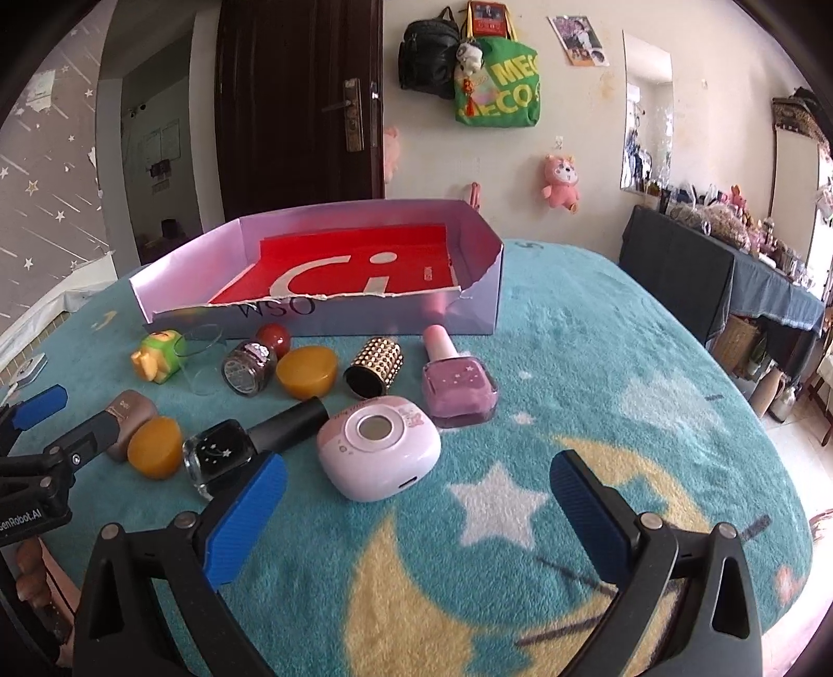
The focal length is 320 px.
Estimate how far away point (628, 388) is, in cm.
17.2
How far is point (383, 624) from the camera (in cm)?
8.1
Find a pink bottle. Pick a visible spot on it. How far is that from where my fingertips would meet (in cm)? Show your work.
Where the fingertips would meet: at (419, 449), depth ≈ 12.9 cm
Pink bottle: at (458, 389), depth ≈ 15.2 cm
Ahead = object depth − fingertip depth = 15.2 − 12.9 = 2.3 cm
Right of the fingertips ≈ 1.9 cm
Down from the fingertips ≈ -2.3 cm
Total distance = √(ahead² + right² + down²) = √(2.3² + 1.9² + (-2.3)²) = 3.8 cm
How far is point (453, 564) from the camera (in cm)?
10.0
